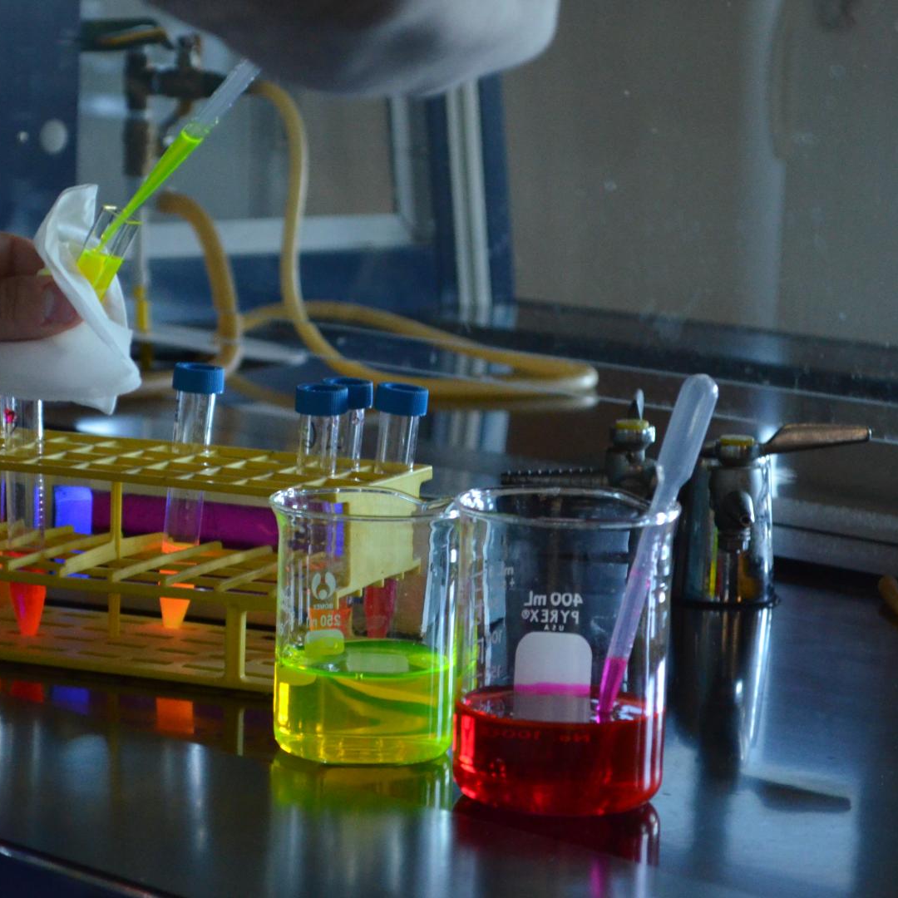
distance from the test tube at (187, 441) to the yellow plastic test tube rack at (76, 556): 10.8 cm
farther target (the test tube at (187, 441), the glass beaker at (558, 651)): the test tube
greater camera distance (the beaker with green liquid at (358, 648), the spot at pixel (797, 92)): the spot at pixel (797, 92)
